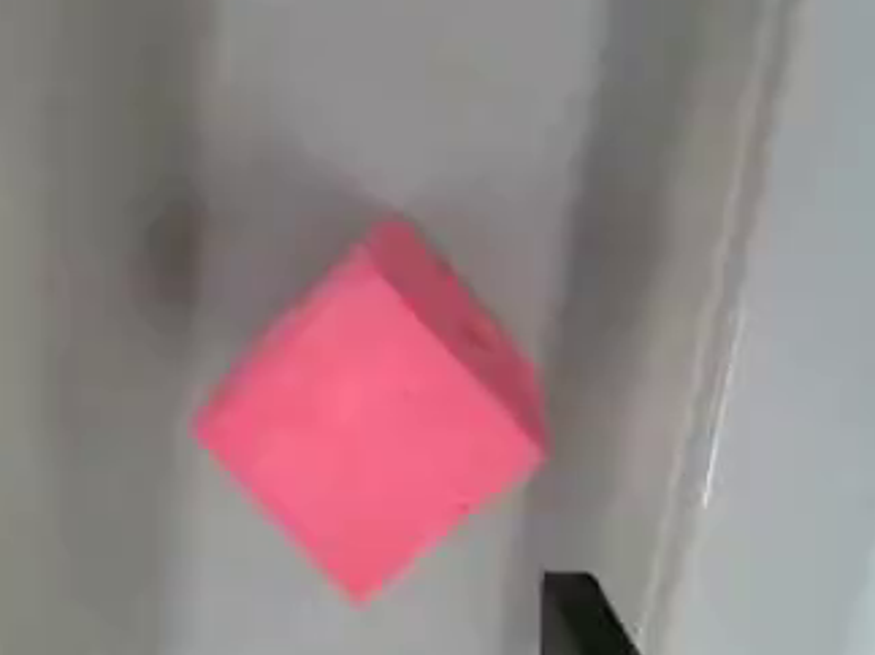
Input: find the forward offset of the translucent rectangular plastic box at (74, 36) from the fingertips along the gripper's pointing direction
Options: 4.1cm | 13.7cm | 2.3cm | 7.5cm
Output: 13.7cm
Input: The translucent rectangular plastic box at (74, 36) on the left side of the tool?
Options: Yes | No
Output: Yes
